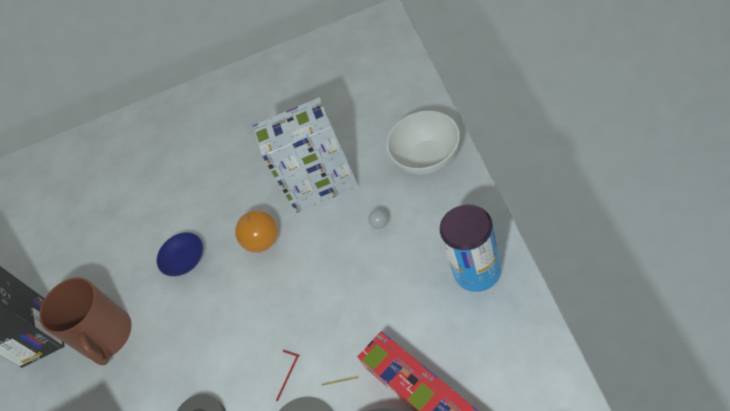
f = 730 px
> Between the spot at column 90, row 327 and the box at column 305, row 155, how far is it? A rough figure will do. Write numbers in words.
thirty-eight centimetres
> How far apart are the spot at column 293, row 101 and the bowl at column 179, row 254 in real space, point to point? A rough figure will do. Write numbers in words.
thirty-three centimetres
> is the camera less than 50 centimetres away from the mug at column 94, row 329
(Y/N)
N
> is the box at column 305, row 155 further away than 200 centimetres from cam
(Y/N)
N
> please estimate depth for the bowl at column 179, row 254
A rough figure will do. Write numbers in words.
one hundred fourteen centimetres
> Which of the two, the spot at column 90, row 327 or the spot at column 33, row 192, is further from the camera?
the spot at column 33, row 192
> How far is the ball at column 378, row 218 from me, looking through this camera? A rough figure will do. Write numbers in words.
one hundred five centimetres
